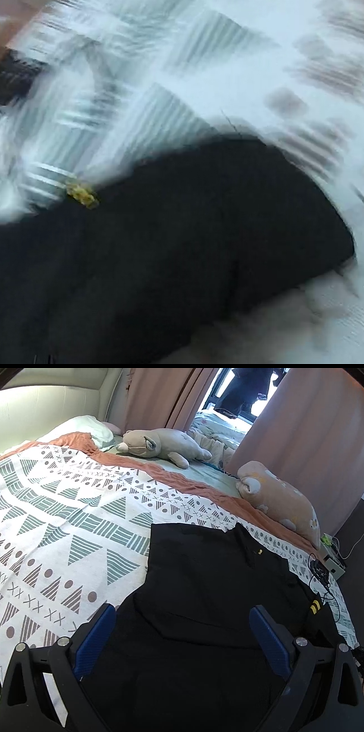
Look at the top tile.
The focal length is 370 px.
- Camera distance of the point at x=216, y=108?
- Approximately 24.9 cm.
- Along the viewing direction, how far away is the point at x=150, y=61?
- Approximately 32.4 cm.
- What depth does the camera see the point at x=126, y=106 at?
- Approximately 30.1 cm.
